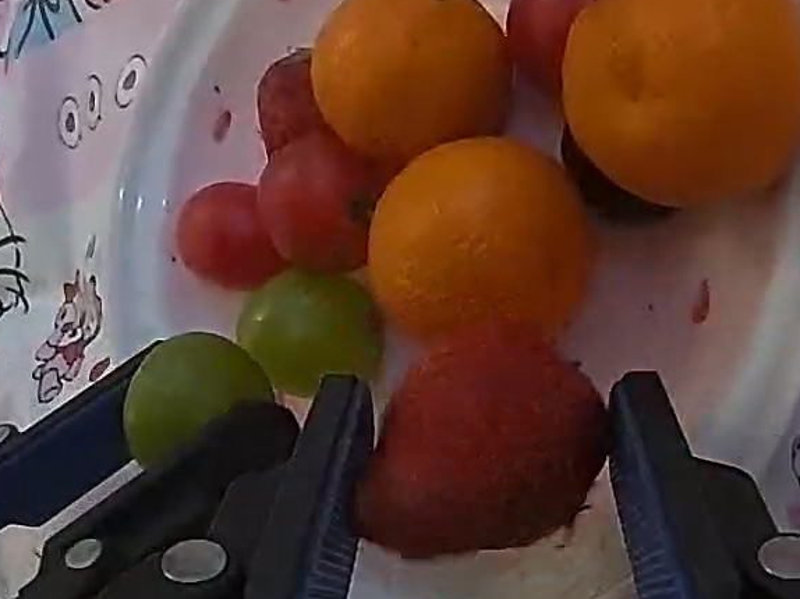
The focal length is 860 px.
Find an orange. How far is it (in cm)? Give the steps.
Location: (413, 71)
Edge pixels: (318, 107), (502, 29)
Apparent span = √((502 - 318)² + (107 - 29)²) = 200 px
True span ≈ 4.3 cm
Distance = focal length · true span / apparent span = 860 · 4.3 / 200 = 18.5 cm
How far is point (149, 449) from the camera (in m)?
0.15
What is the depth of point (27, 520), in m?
0.15
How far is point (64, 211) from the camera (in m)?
0.28
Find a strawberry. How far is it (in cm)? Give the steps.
Location: (487, 440)
Edge pixels: (384, 417), (593, 482)
Apparent span = √((593 - 384)² + (482 - 417)²) = 219 px
True span ≈ 2.9 cm
Distance = focal length · true span / apparent span = 860 · 2.9 / 219 = 11.4 cm
